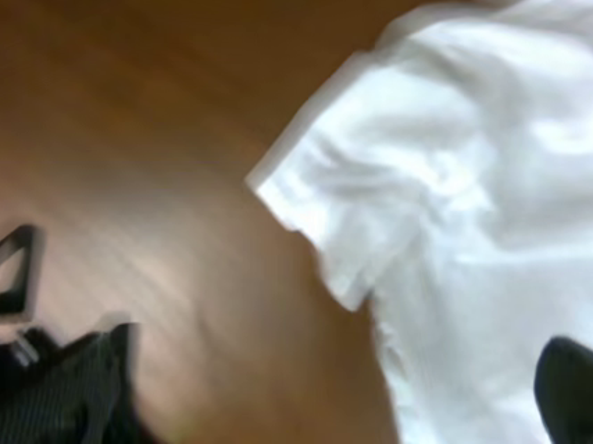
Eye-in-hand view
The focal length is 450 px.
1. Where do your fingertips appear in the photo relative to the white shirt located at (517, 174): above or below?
below
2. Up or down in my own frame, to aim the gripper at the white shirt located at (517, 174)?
down
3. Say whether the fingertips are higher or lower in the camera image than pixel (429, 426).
higher
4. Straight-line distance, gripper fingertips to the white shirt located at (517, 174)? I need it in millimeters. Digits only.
267
